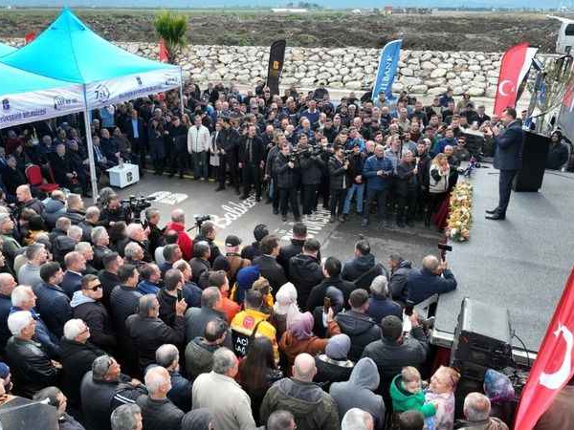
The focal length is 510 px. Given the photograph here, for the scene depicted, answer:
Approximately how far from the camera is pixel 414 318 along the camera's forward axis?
5.40 meters

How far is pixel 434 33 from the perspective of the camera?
4063 cm

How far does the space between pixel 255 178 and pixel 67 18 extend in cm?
546

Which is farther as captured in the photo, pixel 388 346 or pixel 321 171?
pixel 321 171

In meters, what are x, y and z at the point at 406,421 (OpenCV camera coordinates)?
(0.77, 1.34, 3.37)

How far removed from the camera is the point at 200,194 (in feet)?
38.0

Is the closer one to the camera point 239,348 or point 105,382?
point 105,382

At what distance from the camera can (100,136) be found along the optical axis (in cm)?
1210

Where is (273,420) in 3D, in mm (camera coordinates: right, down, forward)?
(-88, 1274, 3161)

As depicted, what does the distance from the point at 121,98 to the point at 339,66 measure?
70.4 ft

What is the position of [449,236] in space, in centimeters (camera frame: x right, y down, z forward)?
(244, 32, 789)

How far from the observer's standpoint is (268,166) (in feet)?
34.3

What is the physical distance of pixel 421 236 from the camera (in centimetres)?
975

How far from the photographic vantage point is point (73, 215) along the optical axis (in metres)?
7.13

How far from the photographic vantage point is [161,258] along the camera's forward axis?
614 cm

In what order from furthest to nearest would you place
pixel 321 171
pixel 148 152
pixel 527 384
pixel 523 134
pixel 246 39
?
pixel 246 39 → pixel 148 152 → pixel 321 171 → pixel 523 134 → pixel 527 384

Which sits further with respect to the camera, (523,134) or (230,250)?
(523,134)

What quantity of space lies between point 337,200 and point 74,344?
7.03 m

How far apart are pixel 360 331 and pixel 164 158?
915 centimetres

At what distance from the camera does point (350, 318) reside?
4719 mm

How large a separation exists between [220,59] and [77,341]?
31.8m

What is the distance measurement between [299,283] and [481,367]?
2200 mm

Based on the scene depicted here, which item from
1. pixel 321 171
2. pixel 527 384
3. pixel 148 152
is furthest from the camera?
pixel 148 152
